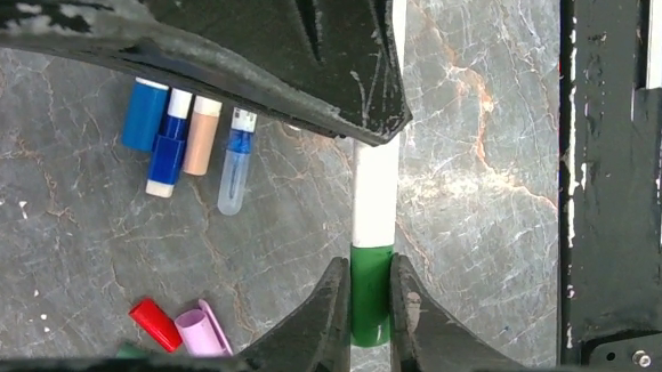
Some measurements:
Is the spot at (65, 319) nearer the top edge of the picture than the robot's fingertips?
No.

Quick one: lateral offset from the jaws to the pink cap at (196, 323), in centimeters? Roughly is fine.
Left by 9 centimeters.

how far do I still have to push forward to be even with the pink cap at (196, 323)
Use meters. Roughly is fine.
Around 0.03 meters.

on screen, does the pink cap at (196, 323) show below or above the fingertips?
Below.

